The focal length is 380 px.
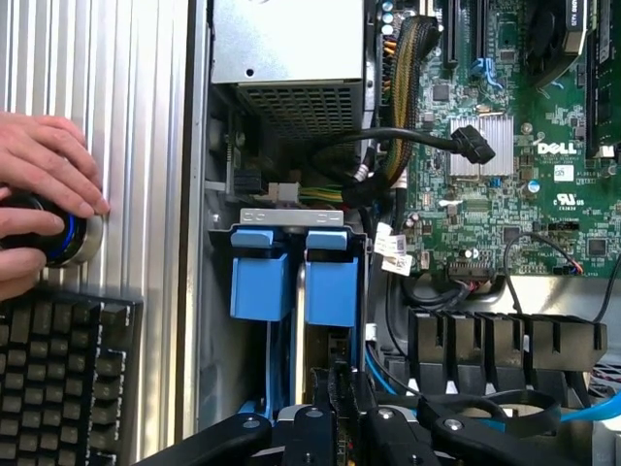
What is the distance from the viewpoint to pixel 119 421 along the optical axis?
1.032 ft

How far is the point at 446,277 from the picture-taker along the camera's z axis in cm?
28.4

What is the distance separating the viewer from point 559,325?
20.5 centimetres

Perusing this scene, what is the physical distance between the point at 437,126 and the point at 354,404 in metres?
0.233

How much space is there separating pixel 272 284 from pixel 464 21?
0.258 metres

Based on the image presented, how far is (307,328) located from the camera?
0.165 metres

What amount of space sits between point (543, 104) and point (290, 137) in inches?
7.72

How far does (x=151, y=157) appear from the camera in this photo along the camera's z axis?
343 millimetres

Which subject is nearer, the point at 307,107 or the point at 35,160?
the point at 307,107

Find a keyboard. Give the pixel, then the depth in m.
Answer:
(58, 380), 0.310 m

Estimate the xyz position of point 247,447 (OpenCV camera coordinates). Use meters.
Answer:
(-0.015, 0.052, 0.094)

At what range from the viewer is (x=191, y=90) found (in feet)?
0.510

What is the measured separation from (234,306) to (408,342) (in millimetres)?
123

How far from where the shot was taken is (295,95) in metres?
0.167

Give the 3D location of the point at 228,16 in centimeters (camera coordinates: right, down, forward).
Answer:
(-3.4, -9.2, 15.7)

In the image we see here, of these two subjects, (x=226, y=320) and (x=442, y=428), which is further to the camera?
(x=226, y=320)

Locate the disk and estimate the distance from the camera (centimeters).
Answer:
(332, 289), 15.8 centimeters

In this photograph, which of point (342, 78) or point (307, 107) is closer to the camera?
point (342, 78)

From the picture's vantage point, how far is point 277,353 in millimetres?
183
